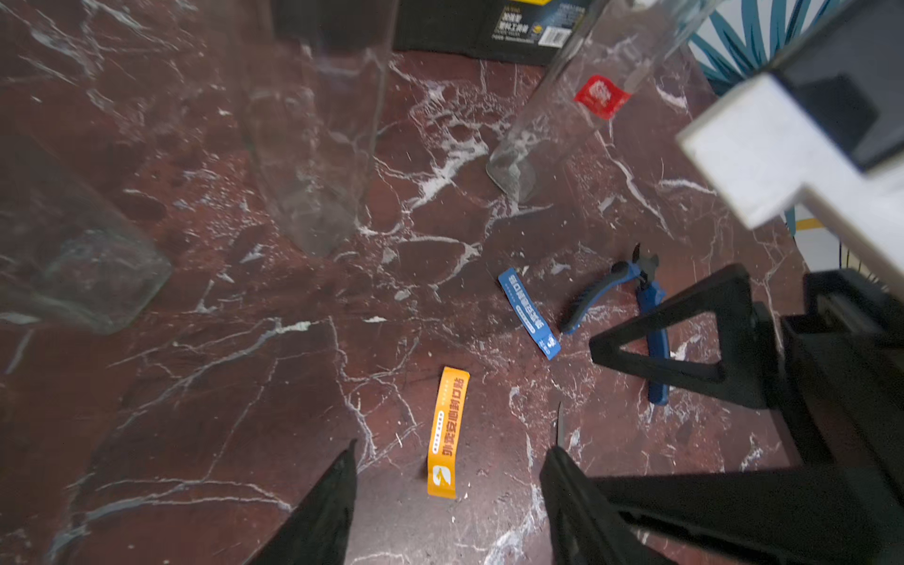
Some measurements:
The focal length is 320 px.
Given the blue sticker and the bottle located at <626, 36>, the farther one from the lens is the blue sticker.
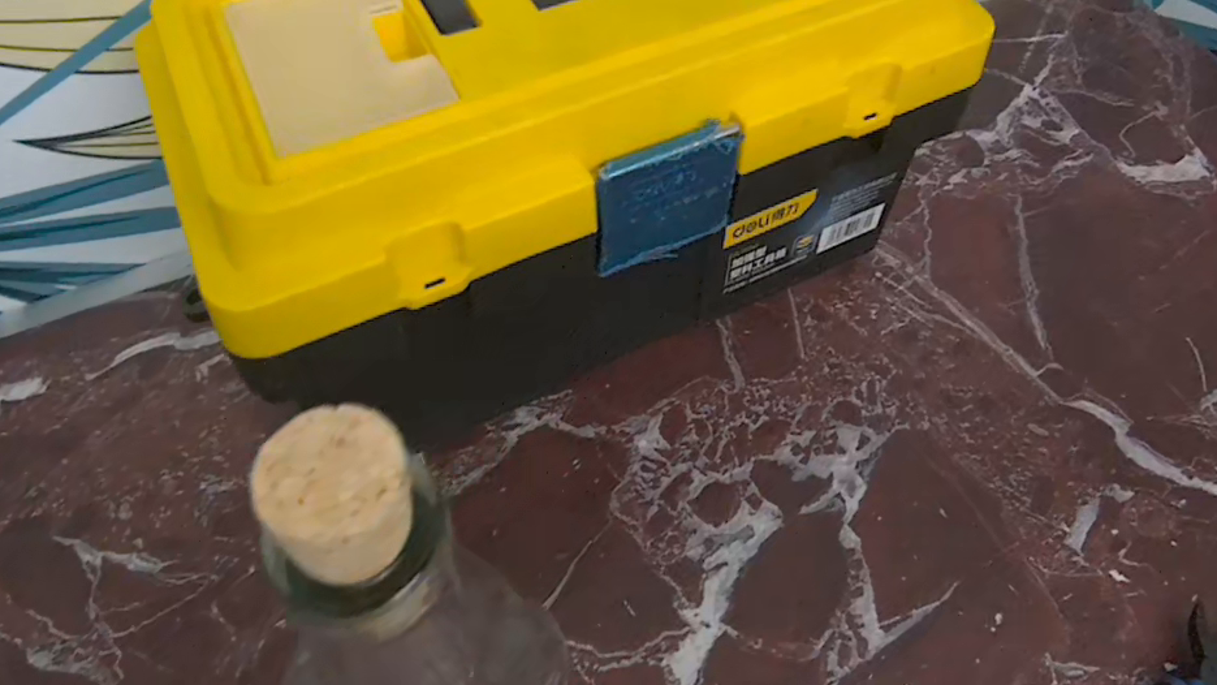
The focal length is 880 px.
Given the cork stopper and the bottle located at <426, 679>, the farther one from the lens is the bottle.
